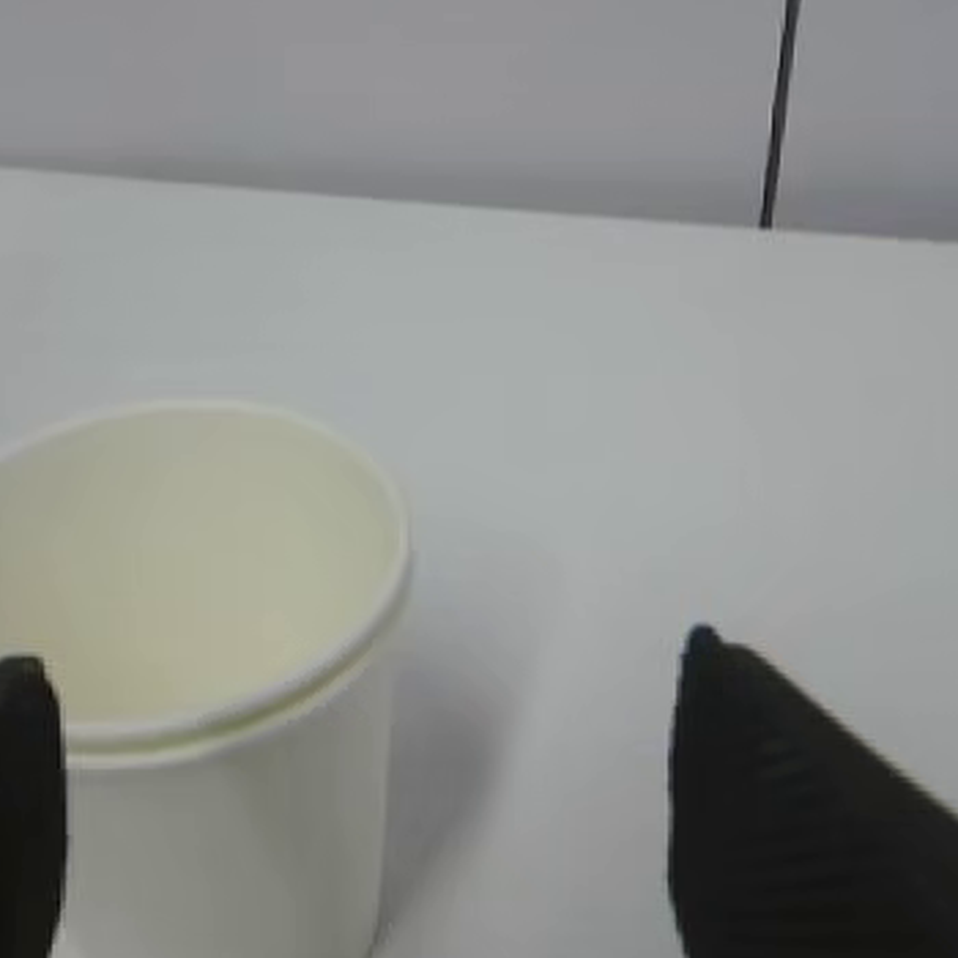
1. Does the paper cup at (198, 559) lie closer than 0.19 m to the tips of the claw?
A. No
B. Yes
B
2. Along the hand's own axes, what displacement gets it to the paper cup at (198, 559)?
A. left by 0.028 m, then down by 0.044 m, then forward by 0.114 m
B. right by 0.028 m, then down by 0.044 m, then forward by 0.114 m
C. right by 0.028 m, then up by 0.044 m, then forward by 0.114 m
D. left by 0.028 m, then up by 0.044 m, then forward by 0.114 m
A
